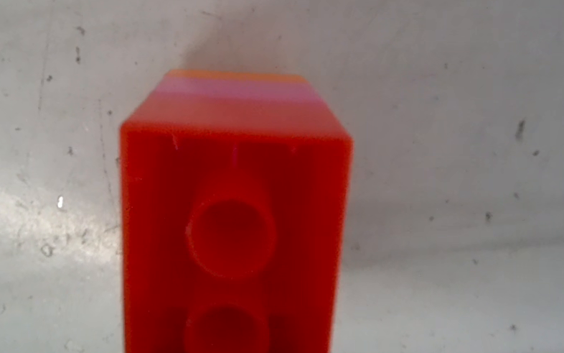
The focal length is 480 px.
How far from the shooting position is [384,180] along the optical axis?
126 mm

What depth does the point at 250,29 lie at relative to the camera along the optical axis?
0.364 ft

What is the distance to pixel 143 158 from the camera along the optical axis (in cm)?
6.7

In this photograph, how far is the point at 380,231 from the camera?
0.131m

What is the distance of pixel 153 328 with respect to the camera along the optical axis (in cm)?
7.6

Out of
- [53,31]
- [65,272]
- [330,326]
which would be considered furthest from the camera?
[65,272]

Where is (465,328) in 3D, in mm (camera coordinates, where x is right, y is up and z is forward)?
(48, -37, 142)

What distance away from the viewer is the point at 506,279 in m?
0.138

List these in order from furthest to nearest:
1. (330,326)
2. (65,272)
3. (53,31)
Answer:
(65,272) → (53,31) → (330,326)

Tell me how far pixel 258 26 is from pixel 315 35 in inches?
0.53

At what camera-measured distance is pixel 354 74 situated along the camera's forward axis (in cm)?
11.7

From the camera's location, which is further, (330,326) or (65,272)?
(65,272)

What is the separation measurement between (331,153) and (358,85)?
0.173 feet

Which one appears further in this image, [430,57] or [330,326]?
[430,57]

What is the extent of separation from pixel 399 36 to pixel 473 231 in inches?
2.02

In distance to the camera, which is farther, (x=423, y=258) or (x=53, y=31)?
(x=423, y=258)

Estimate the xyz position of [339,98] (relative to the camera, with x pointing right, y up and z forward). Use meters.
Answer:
(0.013, 0.018, 0.119)

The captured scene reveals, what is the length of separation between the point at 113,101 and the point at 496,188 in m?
0.098

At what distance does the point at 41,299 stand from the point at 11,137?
43mm

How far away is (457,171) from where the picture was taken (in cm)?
12.7

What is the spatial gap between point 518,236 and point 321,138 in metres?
0.088

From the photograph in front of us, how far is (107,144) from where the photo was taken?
0.381 feet

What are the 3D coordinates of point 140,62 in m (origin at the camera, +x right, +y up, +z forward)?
(-0.034, 0.026, 0.111)
